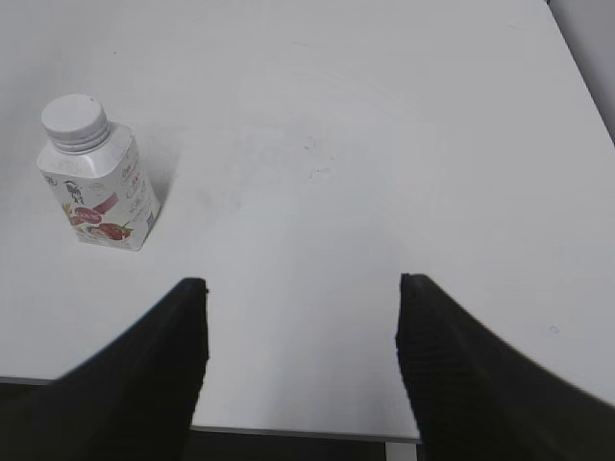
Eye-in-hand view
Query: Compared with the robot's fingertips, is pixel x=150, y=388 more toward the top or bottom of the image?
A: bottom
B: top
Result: A: bottom
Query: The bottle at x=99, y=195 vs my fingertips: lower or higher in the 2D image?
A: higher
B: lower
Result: A: higher
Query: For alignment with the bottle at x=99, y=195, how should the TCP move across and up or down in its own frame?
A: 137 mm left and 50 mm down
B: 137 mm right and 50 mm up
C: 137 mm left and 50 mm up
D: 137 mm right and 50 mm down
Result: A: 137 mm left and 50 mm down
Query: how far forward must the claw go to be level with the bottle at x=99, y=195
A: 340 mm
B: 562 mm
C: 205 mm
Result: C: 205 mm
